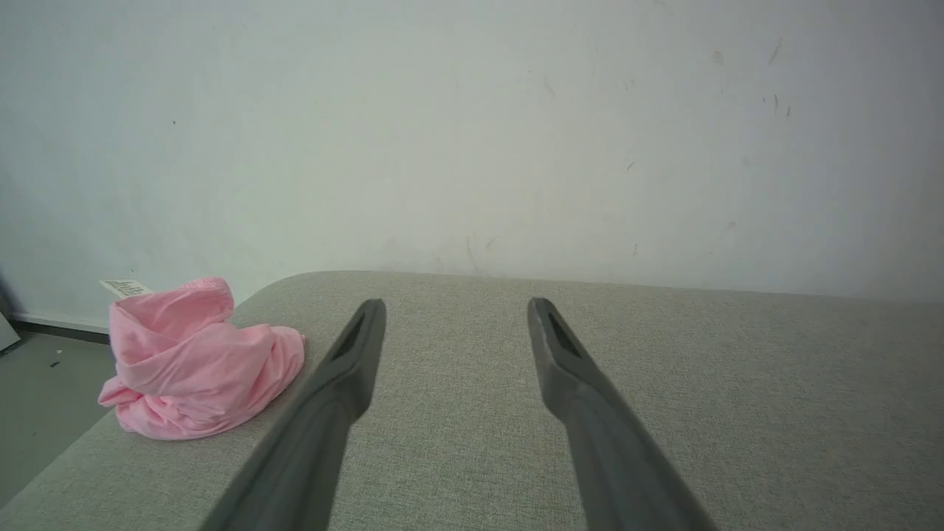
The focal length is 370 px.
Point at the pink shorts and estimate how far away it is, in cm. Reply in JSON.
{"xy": [195, 369], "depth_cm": 24.0}
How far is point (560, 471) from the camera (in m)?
0.23
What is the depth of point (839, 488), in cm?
20.5
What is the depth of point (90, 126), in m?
0.65
